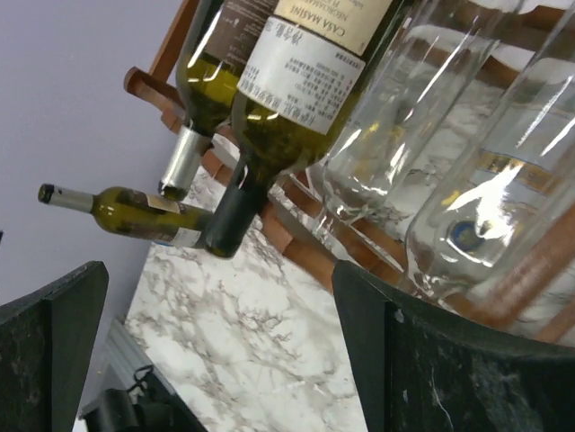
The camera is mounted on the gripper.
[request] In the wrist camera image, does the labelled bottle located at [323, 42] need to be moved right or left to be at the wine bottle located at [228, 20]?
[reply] Left
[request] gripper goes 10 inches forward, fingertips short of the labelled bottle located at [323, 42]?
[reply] No
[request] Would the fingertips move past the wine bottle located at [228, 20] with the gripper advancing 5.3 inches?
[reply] No
